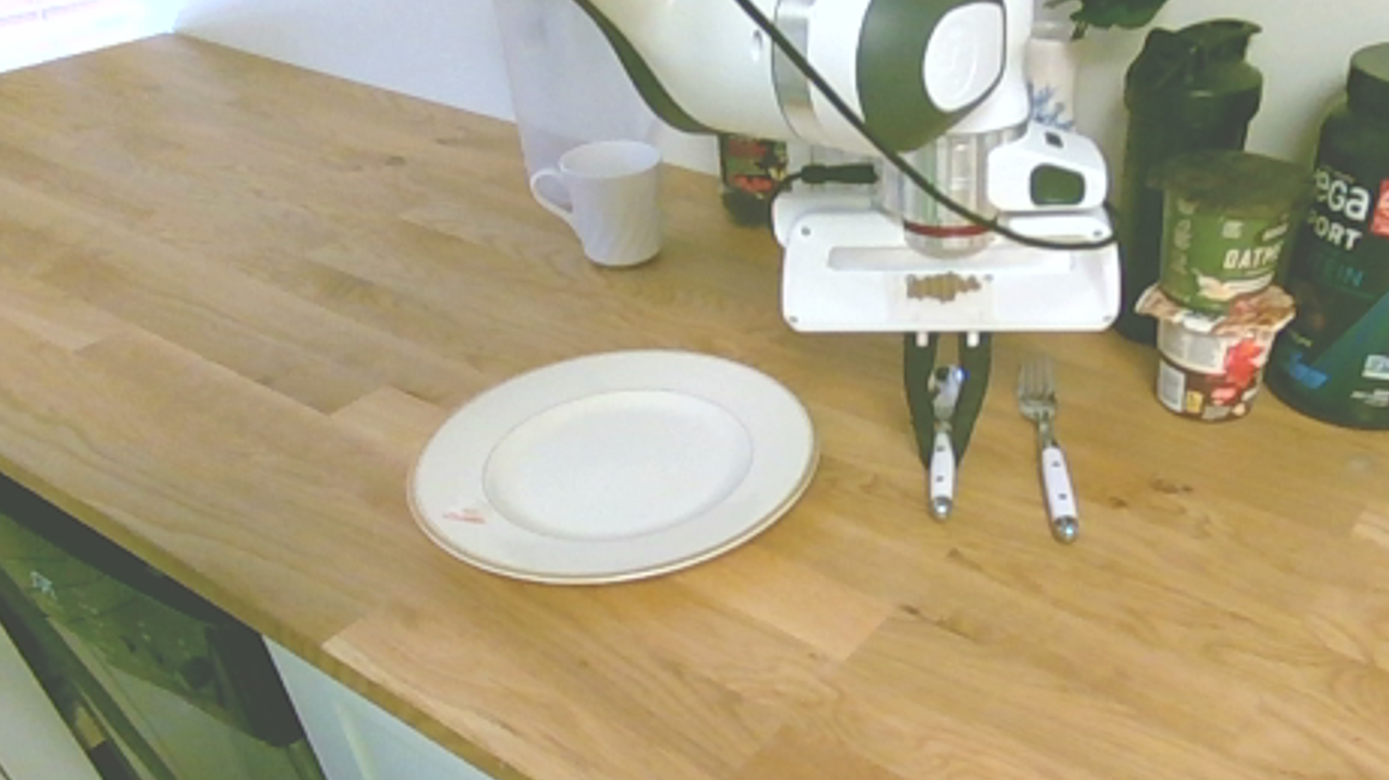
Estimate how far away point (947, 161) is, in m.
0.618
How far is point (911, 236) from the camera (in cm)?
66.4
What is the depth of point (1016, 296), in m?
0.684
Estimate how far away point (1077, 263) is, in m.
0.670
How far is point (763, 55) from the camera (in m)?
0.532
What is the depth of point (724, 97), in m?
0.560
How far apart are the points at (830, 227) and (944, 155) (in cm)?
8.5
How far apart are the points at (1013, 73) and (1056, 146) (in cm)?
5.2
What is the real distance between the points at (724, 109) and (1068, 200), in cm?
19.0
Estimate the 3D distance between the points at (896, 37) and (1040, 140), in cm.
16.5
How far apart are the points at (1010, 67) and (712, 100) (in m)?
0.156
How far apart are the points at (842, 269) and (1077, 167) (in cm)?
14.4
